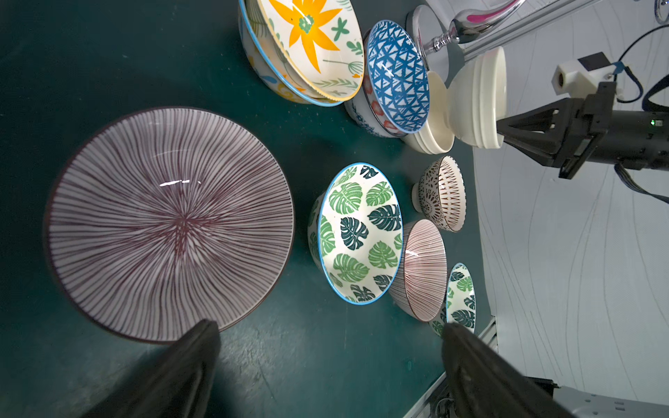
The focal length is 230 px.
**Question:** does the gripper need to shift right to line up with the striped bowl @ (x=170, y=224)
(Y/N)
**Answer:** N

**Question:** Would the gripper still be short of the striped bowl @ (x=170, y=224) after advancing 30 mm in the direction it points? (Y/N)
**Answer:** Y

**Question:** Using the camera on my hand, how far up or down is the striped bowl @ (x=170, y=224) from where I point in millimetres?
**Answer:** up: 10 mm

